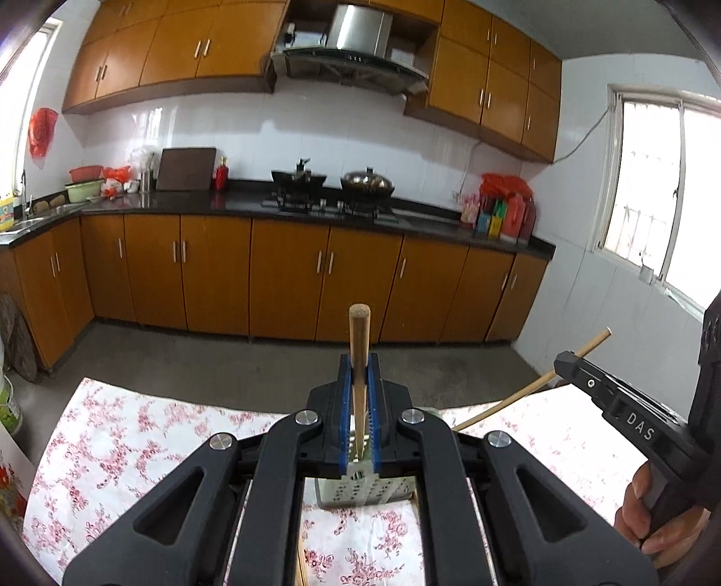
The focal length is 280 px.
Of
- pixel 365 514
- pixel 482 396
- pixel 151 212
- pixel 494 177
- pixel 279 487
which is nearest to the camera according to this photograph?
pixel 279 487

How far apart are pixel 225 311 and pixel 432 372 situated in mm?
1204

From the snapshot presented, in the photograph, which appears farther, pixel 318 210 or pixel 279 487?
pixel 318 210

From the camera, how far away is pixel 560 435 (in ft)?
1.356

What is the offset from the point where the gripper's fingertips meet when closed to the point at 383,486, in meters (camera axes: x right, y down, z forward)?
(0.027, 0.182, 0.126)

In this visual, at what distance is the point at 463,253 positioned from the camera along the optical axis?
146.9 centimetres

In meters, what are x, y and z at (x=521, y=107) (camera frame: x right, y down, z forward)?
(1.073, -1.234, 1.308)

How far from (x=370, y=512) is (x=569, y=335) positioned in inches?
69.55

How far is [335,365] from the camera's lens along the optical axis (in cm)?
146.3

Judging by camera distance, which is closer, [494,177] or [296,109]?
[296,109]

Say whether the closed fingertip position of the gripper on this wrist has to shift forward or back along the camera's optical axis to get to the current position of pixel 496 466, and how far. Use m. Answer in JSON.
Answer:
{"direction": "back", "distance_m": 0.076}

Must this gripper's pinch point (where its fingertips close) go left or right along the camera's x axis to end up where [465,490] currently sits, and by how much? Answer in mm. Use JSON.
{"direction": "right", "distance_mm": 24}

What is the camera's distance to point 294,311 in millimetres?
1430

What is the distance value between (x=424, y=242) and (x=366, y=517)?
1299 mm

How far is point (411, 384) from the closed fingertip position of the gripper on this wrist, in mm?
1388

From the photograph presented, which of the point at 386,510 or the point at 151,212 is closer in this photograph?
the point at 386,510

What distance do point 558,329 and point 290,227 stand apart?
1.764 meters

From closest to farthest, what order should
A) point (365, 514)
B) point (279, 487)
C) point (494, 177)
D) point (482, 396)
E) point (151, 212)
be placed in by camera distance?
1. point (279, 487)
2. point (365, 514)
3. point (151, 212)
4. point (482, 396)
5. point (494, 177)

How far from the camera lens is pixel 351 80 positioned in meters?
1.323

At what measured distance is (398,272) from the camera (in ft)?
4.736

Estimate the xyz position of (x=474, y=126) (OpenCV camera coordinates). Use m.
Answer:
(0.720, -1.042, 1.411)

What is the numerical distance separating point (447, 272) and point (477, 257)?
0.210 metres

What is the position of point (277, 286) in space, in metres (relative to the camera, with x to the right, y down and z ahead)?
(-0.411, -0.033, 1.348)

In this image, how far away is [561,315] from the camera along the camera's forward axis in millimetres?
1500

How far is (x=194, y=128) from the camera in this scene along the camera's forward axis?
1.332 meters

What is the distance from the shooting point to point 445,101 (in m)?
1.252

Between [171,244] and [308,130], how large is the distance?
3.482 feet
